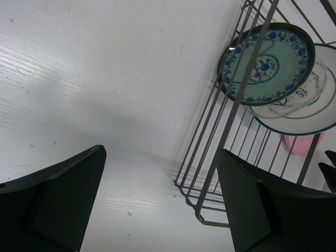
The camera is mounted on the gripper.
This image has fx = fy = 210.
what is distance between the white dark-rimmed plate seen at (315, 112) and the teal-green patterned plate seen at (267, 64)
About 12.3 cm, straight-line.

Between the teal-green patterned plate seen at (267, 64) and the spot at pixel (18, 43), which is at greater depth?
The teal-green patterned plate seen at (267, 64).

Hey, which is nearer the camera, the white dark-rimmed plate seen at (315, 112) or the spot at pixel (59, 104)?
The spot at pixel (59, 104) is closest.

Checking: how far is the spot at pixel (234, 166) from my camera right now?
That's 11.0 cm.

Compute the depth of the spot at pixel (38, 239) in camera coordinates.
Depth: 7.7 cm.

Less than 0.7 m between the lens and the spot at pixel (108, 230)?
yes

